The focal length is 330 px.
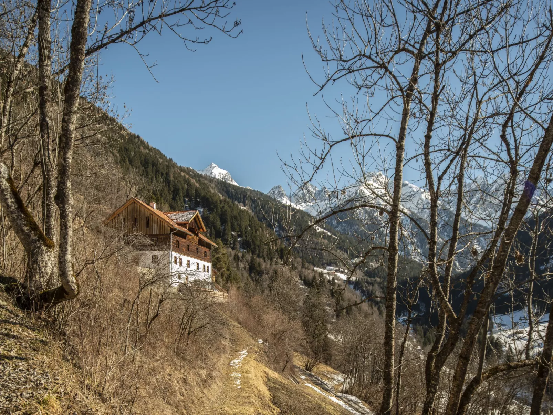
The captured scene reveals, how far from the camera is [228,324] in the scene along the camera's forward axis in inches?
766

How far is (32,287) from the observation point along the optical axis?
4332 millimetres

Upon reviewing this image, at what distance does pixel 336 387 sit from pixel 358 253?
28.2m

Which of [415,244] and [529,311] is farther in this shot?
[529,311]

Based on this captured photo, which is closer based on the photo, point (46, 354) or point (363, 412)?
point (46, 354)

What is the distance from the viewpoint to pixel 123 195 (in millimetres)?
44250

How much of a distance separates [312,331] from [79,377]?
35303mm

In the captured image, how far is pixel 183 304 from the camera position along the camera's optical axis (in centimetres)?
1420

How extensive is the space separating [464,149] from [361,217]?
5.24ft

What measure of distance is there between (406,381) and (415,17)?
2247 centimetres

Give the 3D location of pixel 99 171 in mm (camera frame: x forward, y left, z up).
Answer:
(15008, 8015, 1623)

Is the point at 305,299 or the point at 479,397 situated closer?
the point at 479,397

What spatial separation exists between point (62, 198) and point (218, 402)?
363 inches

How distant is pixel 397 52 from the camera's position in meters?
3.73

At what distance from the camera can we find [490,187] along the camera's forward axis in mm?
4023

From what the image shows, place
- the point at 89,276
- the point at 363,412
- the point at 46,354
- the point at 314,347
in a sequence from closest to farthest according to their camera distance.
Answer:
the point at 46,354
the point at 89,276
the point at 363,412
the point at 314,347

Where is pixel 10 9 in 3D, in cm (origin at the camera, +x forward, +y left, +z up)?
(554, 445, 332)

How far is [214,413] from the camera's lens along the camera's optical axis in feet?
31.7

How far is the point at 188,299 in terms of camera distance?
1349 cm

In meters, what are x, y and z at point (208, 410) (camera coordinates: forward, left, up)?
(9.71, 2.00, -5.95)

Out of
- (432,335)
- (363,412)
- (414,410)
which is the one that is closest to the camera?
(432,335)

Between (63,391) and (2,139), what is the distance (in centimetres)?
347

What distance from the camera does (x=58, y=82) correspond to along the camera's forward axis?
16.4 feet
